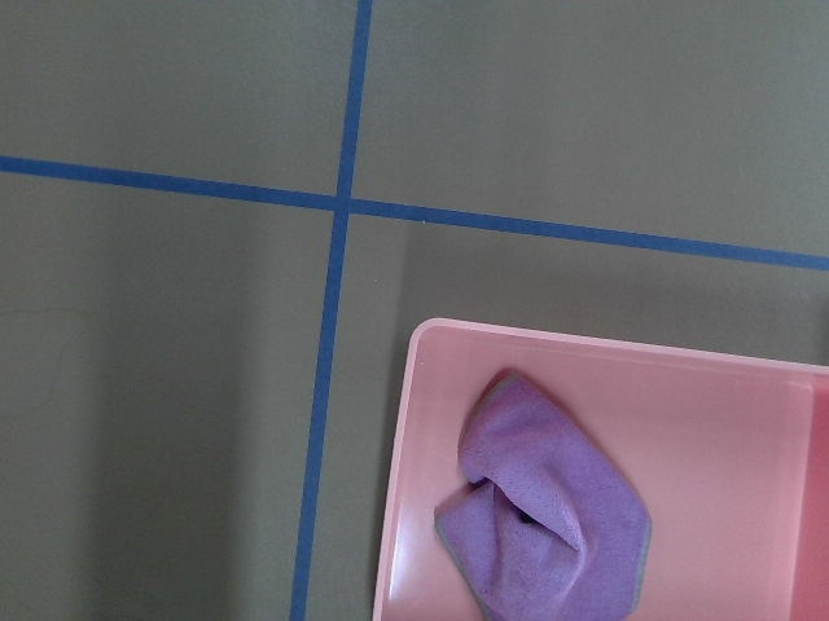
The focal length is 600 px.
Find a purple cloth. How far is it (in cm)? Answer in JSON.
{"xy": [548, 537], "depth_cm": 35.5}
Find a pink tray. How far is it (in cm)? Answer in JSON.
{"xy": [718, 436], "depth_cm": 43.0}
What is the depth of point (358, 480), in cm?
40.7
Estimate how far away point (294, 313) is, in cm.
40.3
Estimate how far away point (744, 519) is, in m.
0.432
